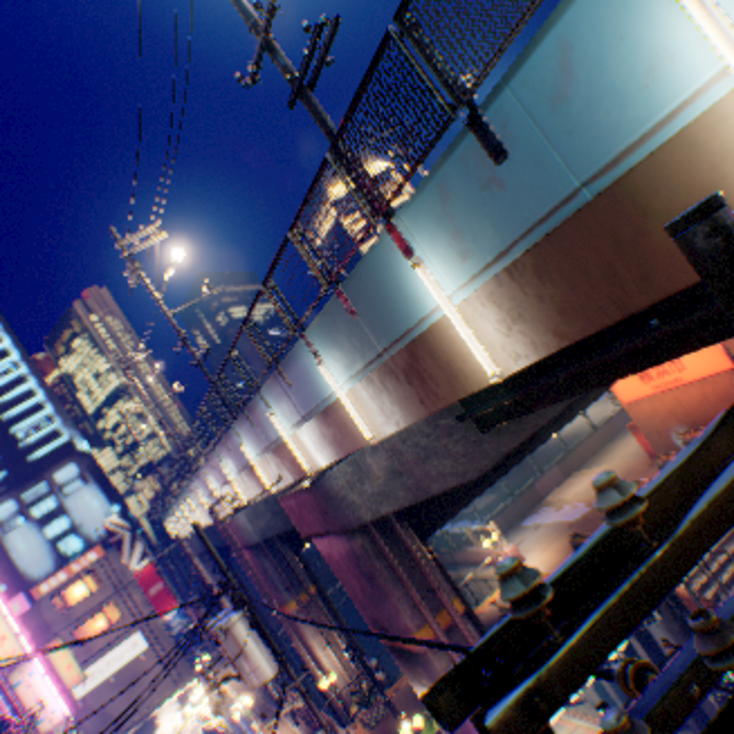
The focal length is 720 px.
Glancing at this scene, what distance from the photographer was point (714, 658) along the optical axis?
184 centimetres

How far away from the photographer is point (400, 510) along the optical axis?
18.3 m

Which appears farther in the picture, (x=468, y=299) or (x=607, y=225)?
(x=468, y=299)

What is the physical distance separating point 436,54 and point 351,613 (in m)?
61.6

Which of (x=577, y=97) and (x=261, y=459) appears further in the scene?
(x=261, y=459)

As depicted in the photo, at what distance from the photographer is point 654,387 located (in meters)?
31.1

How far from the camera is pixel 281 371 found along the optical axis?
53.3ft

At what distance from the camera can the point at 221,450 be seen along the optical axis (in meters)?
26.9

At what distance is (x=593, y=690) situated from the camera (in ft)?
101

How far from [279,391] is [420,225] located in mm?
9100

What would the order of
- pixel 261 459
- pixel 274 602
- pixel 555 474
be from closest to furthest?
pixel 261 459 → pixel 274 602 → pixel 555 474

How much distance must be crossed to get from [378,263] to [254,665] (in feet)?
35.3

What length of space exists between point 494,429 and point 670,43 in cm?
1343

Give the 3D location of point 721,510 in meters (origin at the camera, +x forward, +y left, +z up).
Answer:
(1.92, -0.93, -0.37)

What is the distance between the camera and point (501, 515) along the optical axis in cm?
3884

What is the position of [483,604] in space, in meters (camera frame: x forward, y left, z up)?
(30.92, -4.90, -9.94)

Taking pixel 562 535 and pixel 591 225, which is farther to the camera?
pixel 562 535

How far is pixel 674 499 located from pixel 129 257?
81.1ft

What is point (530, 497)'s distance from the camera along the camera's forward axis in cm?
3963

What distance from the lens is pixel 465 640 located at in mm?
17139

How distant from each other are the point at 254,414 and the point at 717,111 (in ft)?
53.7

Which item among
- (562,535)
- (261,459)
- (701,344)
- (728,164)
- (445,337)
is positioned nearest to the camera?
(728,164)

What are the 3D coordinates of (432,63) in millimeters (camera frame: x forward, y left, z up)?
(7070, -650, 3046)
